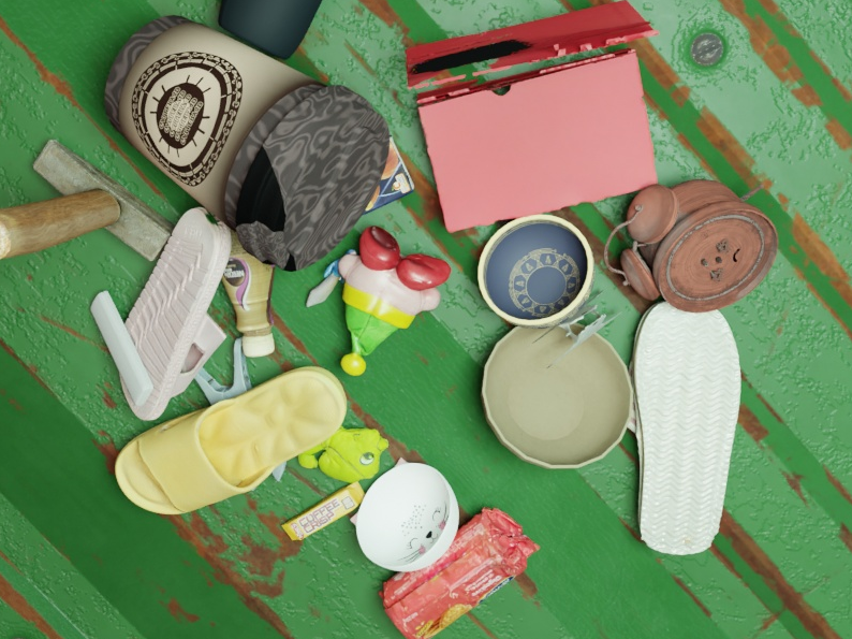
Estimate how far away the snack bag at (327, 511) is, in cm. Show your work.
Opposite edges: (287, 535), (363, 490)
Actual size across the view ~ 9.6 cm
Size in the image = sqrt((363 - 287)**2 + (535 - 490)**2) = 88 px
Focal length ~ 980 px
Depth = focal length * actual size / size in the image = 980 * 9.6 / 88 = 106.9 cm
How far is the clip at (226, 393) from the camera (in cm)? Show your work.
Opposite edges: (234, 341), (281, 478)
Actual size across the view ~ 15.4 cm
Size in the image = sqrt((281 - 234)**2 + (478 - 341)**2) = 145 px
Depth = focal length * actual size / size in the image = 980 * 15.4 / 145 = 104.1 cm
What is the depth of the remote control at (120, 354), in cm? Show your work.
Opposite edges: (98, 293), (145, 402)
Actual size across the view ~ 12.2 cm
Size in the image = sqrt((145 - 98)**2 + (402 - 293)**2) = 119 px
Depth = focal length * actual size / size in the image = 980 * 12.2 / 119 = 100.5 cm
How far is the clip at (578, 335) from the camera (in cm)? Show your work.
Opposite edges: (548, 365), (616, 312)
Actual size across the view ~ 8.5 cm
Size in the image = sqrt((616 - 548)**2 + (365 - 312)**2) = 86 px
Depth = focal length * actual size / size in the image = 980 * 8.5 / 86 = 96.9 cm
